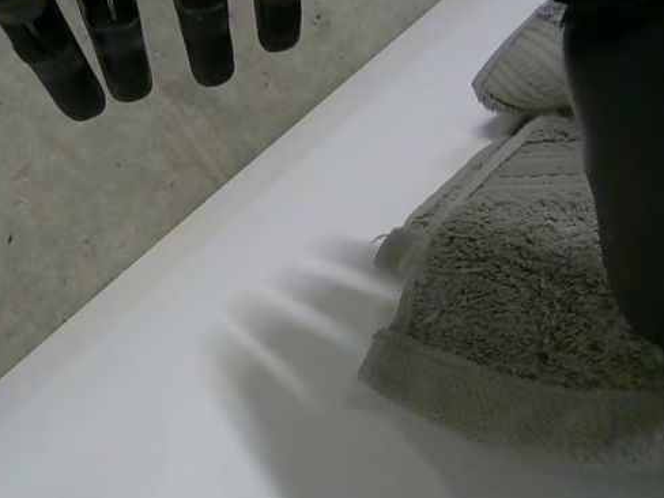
The camera's distance to the surface at (183,102) comes out to 572 millimetres.
Relative to the camera, the surface at (362,100) sits at a depth of 503 millimetres.
The camera sees the surface at (87,134) at a depth of 532 millimetres.
In this image, the depth of the surface at (211,210) is roughly 526 millimetres.
